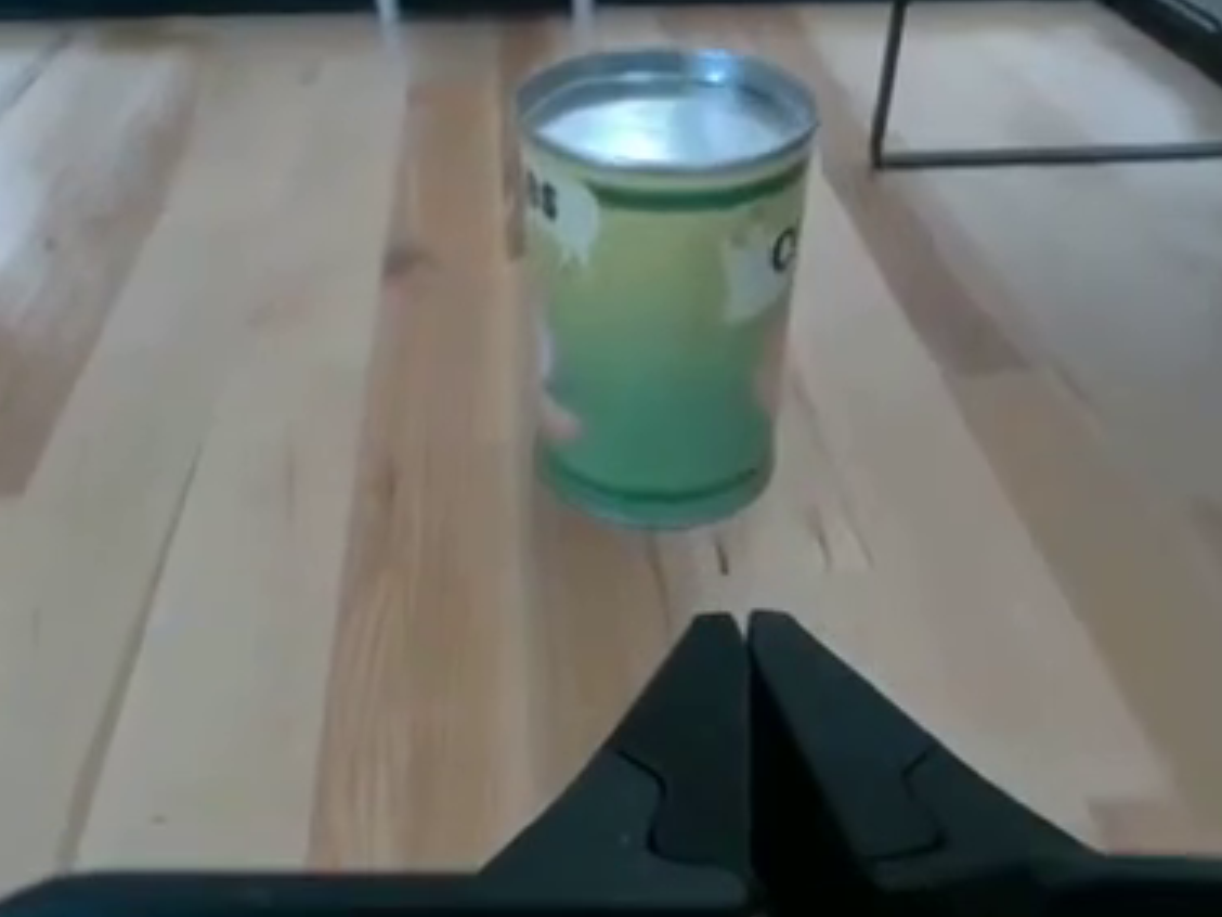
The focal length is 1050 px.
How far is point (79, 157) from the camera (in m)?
0.44
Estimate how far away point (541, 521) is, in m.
0.27
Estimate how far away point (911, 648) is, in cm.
24.3
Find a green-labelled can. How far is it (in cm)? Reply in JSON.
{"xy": [661, 291], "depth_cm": 22.7}
